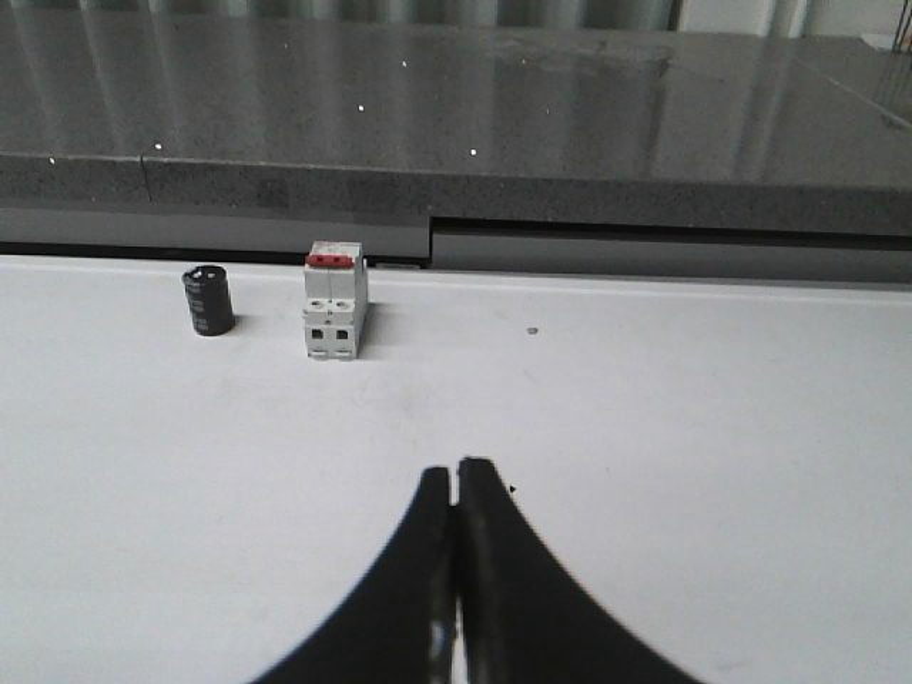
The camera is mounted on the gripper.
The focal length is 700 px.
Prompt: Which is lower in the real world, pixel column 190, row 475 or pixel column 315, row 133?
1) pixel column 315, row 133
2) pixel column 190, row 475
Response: 2)

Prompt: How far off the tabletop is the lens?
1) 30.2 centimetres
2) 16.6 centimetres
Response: 1)

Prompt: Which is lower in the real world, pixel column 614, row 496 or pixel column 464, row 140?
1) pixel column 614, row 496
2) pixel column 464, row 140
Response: 1)

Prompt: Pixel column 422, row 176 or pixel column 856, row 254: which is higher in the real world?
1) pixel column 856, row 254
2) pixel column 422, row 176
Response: 2)

